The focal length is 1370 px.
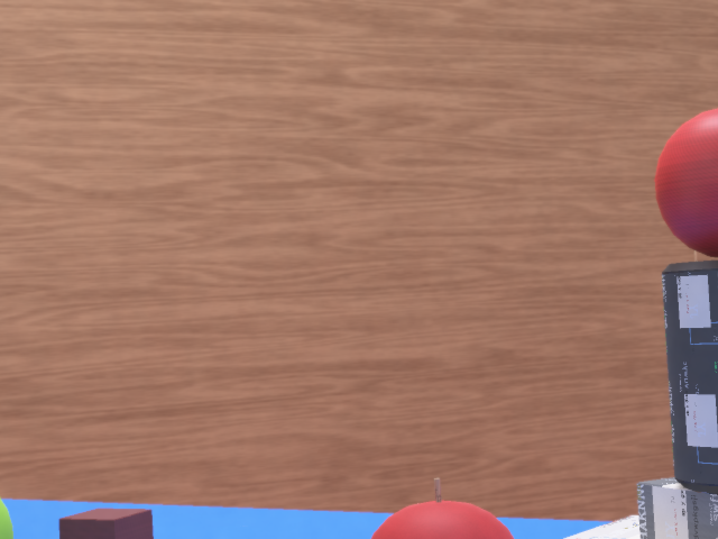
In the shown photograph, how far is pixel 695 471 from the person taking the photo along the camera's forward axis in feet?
2.156

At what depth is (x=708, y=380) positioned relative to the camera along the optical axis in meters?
0.650

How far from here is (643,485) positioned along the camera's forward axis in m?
0.701

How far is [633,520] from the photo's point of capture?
0.769 metres

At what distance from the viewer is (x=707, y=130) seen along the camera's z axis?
65.6cm

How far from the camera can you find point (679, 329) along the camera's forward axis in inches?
26.12

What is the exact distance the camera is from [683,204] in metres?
0.660
